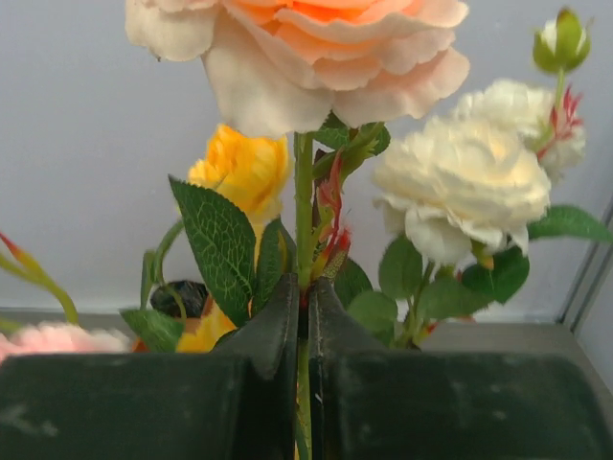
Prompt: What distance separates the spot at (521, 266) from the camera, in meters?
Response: The camera is 0.193 m from the spot at (521, 266).

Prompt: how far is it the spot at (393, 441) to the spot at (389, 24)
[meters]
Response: About 0.071 m apart.

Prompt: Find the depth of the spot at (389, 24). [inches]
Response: Somewhere near 3.0 in.

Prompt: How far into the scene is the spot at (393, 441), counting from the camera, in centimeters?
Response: Looks like 3.0 cm.

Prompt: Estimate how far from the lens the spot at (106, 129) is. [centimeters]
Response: The depth is 59.1 cm.

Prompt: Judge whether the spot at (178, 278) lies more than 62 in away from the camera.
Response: no

